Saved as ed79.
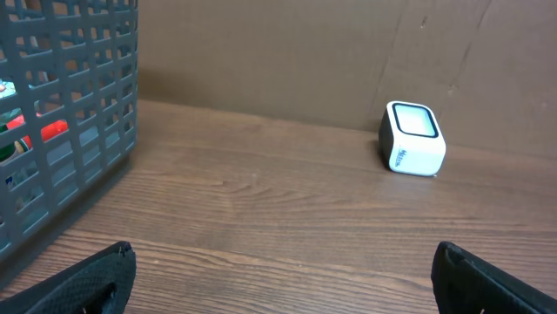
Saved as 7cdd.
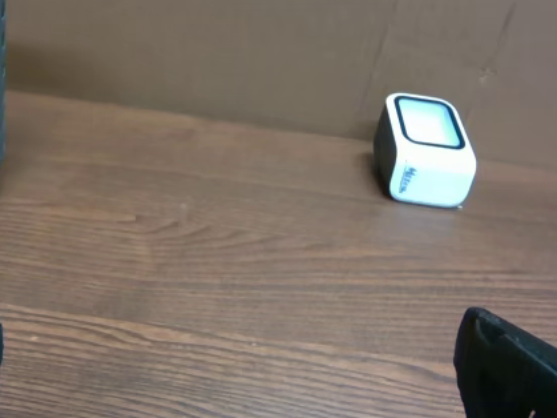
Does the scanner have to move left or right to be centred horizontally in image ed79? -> left
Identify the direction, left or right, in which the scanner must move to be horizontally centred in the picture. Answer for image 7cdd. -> left
